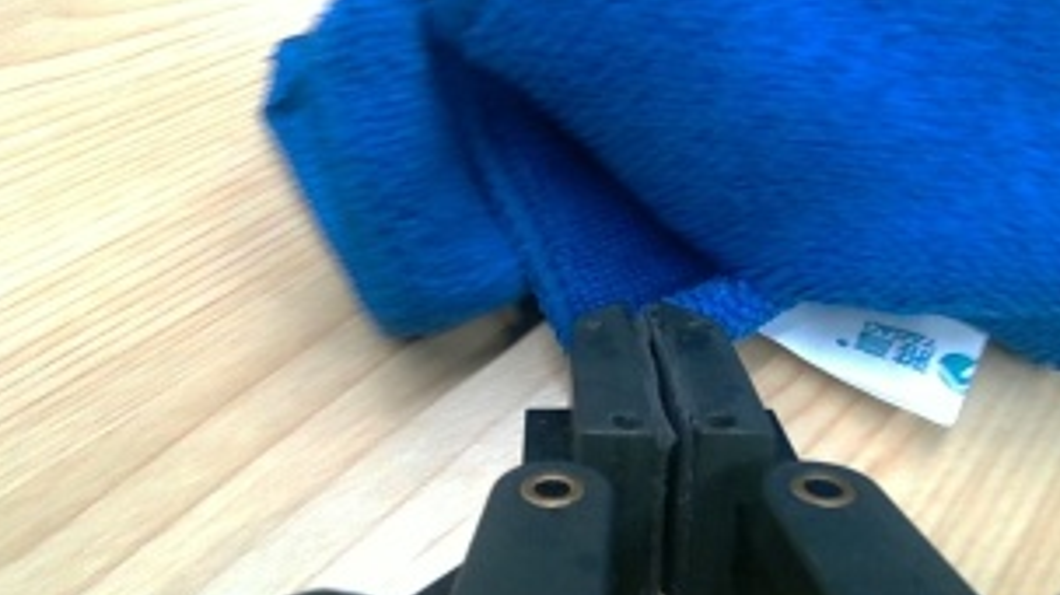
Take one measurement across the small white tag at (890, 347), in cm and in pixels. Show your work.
Physical span ≈ 2.9 cm
Edges: (799, 308), (969, 381)
Span in the image = √((969 − 799)² + (381 − 308)²) = 185 px
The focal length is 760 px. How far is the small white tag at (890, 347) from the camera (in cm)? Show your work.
Distance = focal length × physical span ÷ span in the image = 760 × 2.9 ÷ 185 = 11.9 cm
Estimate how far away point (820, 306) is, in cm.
12.7
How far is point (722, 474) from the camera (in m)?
0.077
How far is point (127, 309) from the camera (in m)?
0.126
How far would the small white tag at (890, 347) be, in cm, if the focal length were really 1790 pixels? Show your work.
Distance = focal length × physical span ÷ span in the image = 1790 × 2.9 ÷ 185 = 28.1 cm
